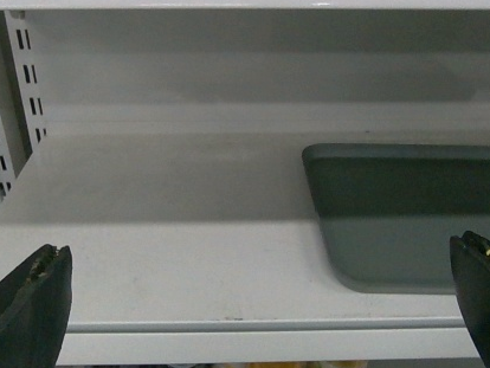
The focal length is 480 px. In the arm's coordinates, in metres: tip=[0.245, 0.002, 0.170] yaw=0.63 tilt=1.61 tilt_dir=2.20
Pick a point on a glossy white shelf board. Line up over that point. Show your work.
Glossy white shelf board: at (189, 232)
Spot straight below the gripper: below the picture
Offset right in the picture ≈ -0.033 m
Offset up in the picture ≈ 0.310 m
Picture right, in the arm's axes = (cos(yaw), sin(yaw)) = (cos(0.63), sin(0.63)) = (0.808, 0.589)
Picture up, in the arm's axes = (-sin(yaw), cos(yaw)) = (-0.589, 0.808)
Move = offset right * picture right + offset up * picture up = -0.033 * (0.808, 0.589) + 0.310 * (-0.589, 0.808) = (-0.209, 0.231) m
Goal = tip + move = (0.245, 0.002) + (-0.209, 0.231) = (0.036, 0.233) m
Length of the move = sqrt((-0.209)^2 + 0.231^2) = 0.312 m
Already lined up (within 0.02 m)? 0.312 >= 0.02, so no
